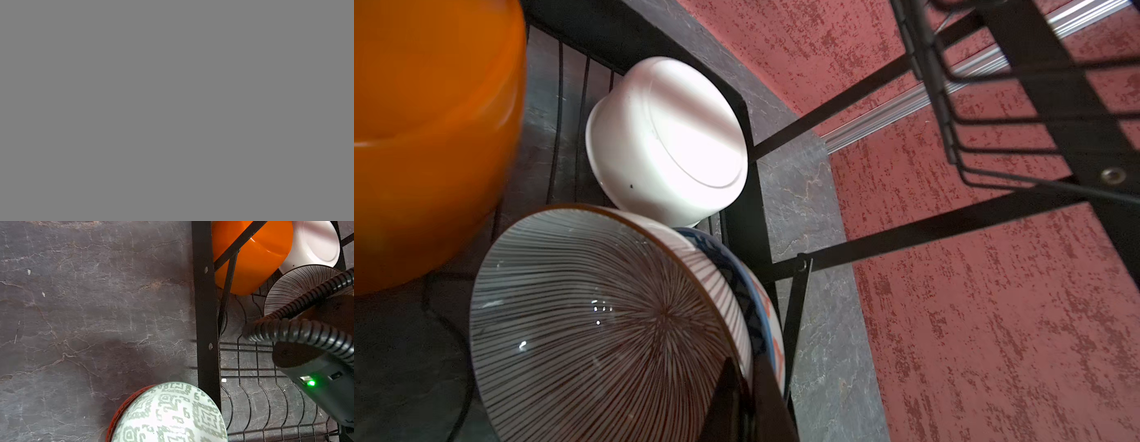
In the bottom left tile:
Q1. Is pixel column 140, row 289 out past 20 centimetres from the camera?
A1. yes

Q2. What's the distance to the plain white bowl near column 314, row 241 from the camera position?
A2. I'd say 35.4 centimetres.

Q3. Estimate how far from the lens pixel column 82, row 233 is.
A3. 28.7 centimetres, roughly.

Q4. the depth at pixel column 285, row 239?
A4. It's 28.2 centimetres away.

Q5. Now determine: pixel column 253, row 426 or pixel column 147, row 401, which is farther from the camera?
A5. I'd go with pixel column 253, row 426.

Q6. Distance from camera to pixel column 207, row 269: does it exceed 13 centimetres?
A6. yes

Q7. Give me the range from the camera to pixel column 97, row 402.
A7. Somewhere near 23.9 centimetres.

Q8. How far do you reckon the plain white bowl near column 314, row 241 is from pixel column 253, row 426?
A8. About 29.2 centimetres apart.

